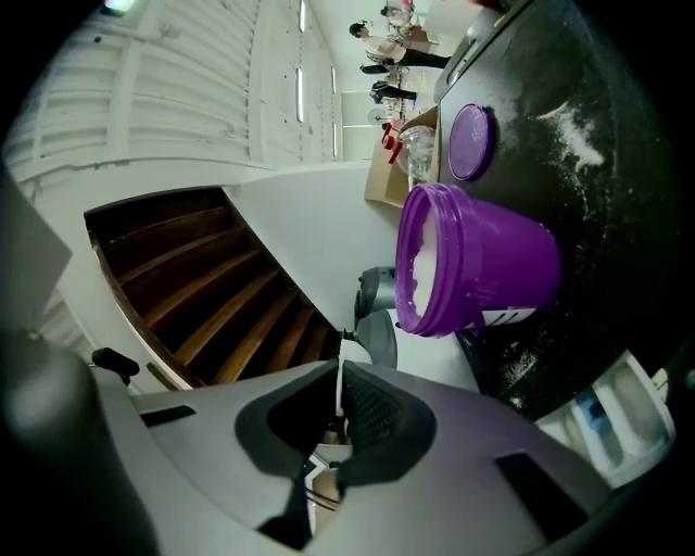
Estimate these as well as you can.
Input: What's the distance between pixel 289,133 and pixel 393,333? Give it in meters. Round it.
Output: As the crow flies, pixel 289,133 to pixel 393,333 is 3.65 meters.
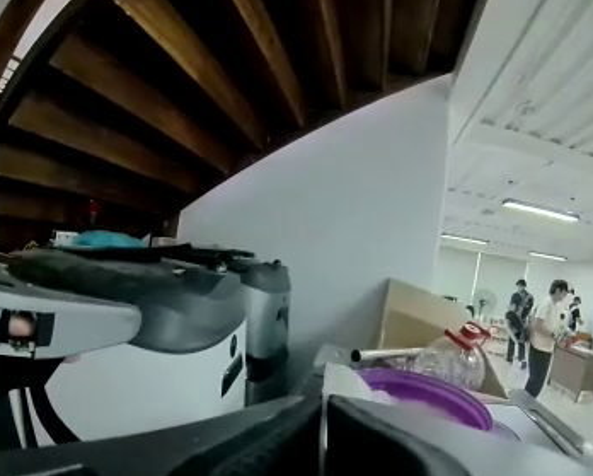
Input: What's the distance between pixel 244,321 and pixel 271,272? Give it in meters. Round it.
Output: As the crow flies, pixel 244,321 to pixel 271,272 is 0.48 meters.
